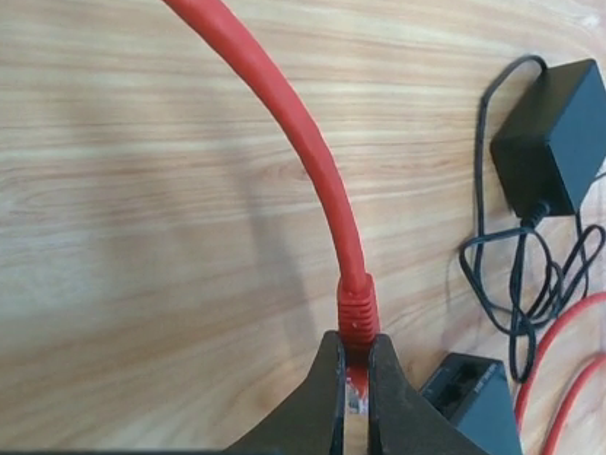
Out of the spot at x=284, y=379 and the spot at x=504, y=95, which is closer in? The spot at x=284, y=379.
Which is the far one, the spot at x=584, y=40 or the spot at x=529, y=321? The spot at x=584, y=40.
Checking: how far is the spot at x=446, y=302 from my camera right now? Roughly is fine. 24 centimeters.
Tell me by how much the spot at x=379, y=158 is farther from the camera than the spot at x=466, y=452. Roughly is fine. 13 centimeters.
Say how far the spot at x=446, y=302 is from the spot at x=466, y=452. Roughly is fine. 17 centimeters.
